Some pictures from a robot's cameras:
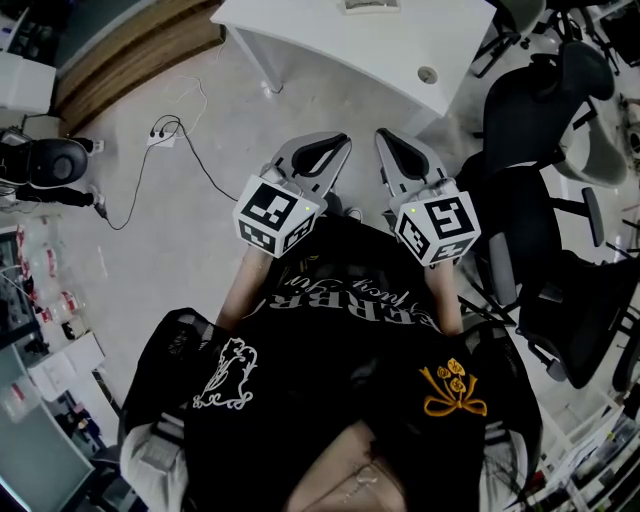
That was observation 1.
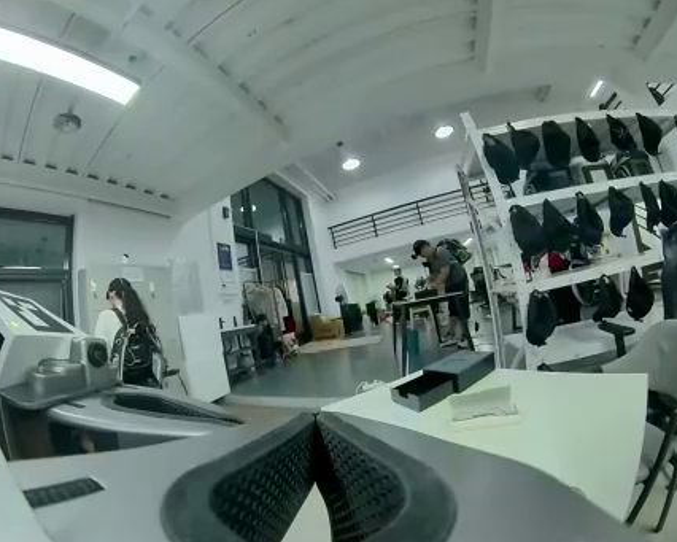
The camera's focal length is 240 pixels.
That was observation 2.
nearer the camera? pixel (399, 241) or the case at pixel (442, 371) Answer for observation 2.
The case at pixel (442, 371).
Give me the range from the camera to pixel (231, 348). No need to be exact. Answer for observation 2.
3.2 m.
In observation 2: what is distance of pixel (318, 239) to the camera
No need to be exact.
6.1 m.
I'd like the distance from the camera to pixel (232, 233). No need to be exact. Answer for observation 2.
4.0 m.
